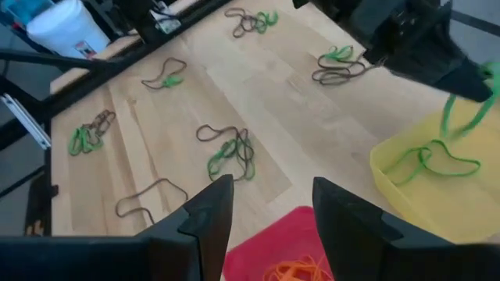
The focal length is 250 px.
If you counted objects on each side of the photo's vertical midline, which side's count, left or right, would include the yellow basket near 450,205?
right
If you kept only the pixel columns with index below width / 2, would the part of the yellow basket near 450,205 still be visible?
no
